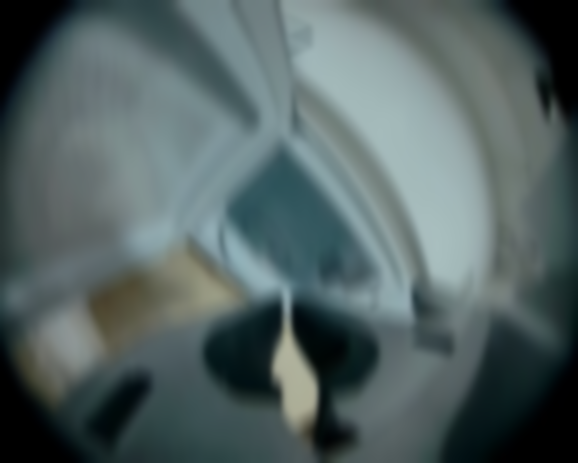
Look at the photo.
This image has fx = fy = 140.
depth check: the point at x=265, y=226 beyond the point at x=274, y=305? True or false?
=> True
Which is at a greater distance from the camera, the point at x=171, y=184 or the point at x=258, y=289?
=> The point at x=258, y=289
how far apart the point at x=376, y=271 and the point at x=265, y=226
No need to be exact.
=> Approx. 13 inches
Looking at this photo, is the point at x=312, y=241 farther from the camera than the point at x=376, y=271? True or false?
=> True
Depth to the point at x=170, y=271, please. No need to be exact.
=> Approx. 6 inches
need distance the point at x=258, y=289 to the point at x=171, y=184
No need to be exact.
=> Approx. 8 inches
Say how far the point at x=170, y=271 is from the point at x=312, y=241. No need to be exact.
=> Approx. 16 inches
